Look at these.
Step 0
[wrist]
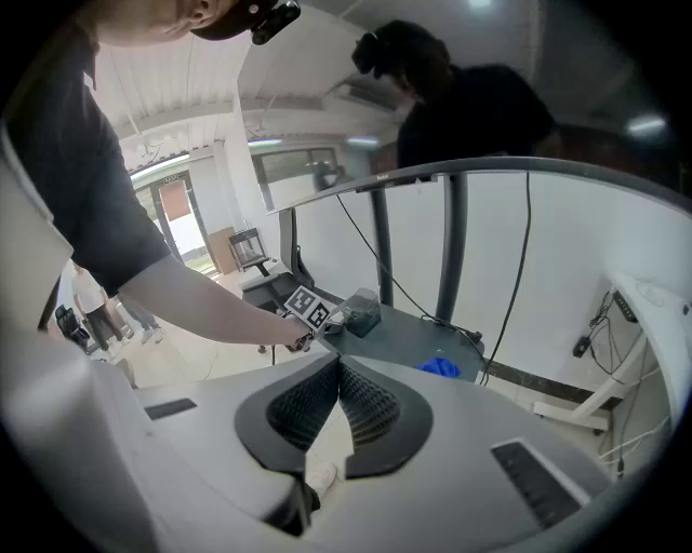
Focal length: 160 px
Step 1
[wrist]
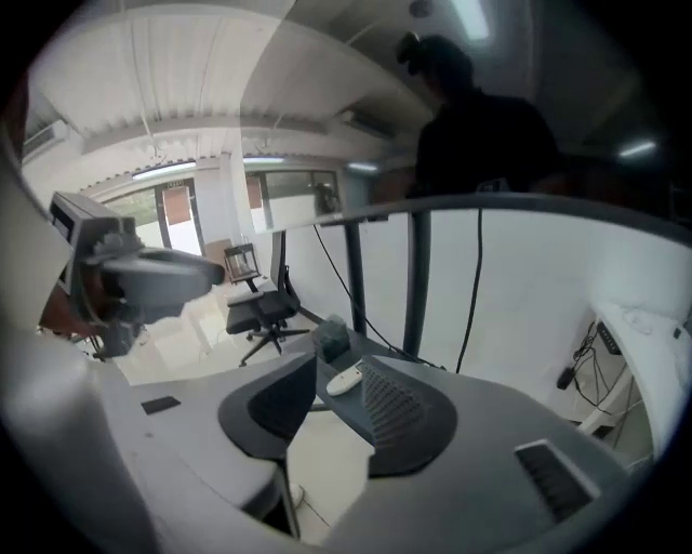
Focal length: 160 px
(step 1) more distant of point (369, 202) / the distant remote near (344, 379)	distant remote near (344, 379)
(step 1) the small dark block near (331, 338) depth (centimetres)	45.1
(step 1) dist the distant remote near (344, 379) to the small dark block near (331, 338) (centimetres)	12.0
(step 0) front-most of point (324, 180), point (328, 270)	point (324, 180)
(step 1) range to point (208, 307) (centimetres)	230.6
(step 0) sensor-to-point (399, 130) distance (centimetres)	17.4
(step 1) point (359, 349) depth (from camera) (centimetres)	49.8
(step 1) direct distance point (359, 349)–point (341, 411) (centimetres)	20.8
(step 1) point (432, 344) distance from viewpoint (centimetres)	76.3
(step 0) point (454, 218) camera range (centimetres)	29.6
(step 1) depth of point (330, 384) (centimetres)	36.1
